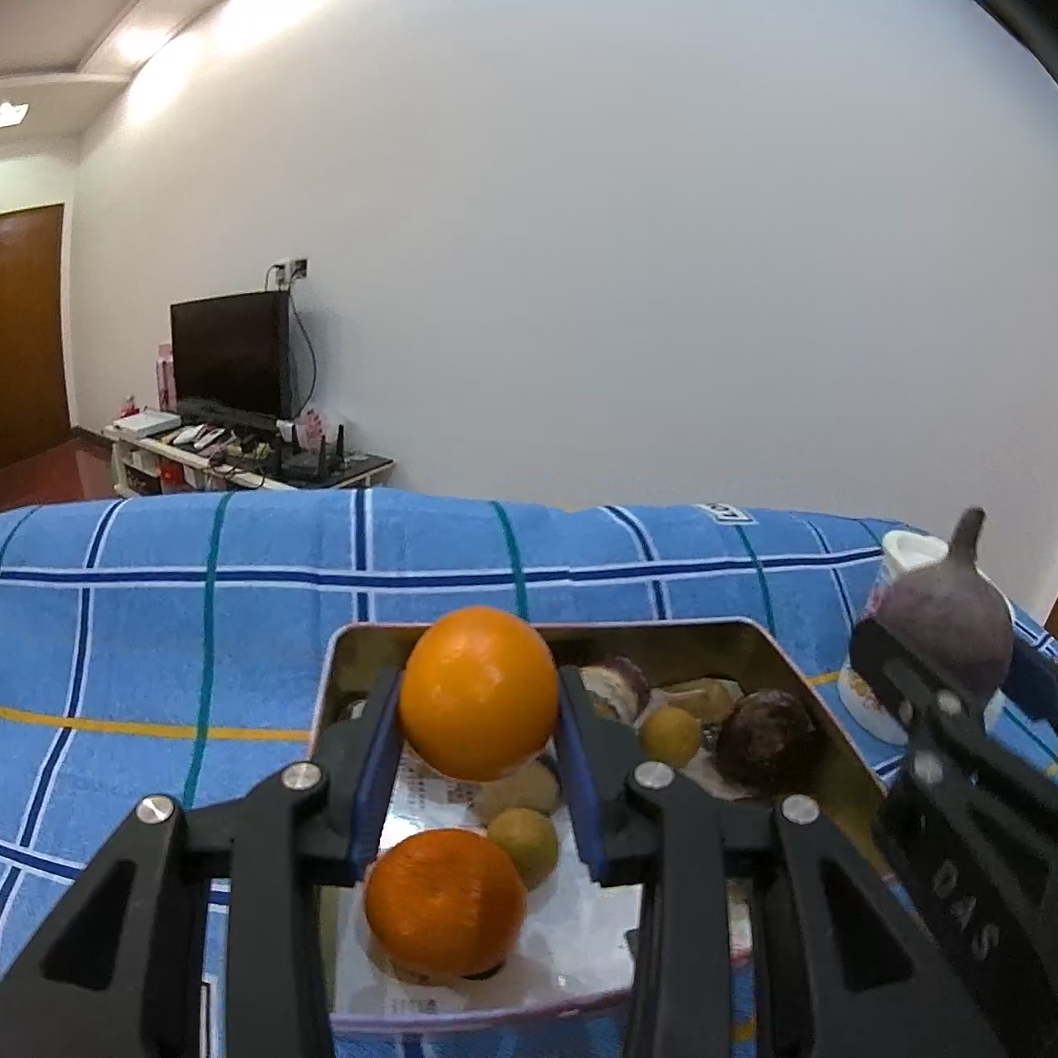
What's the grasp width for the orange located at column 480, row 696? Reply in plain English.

Just about 3.3 centimeters.

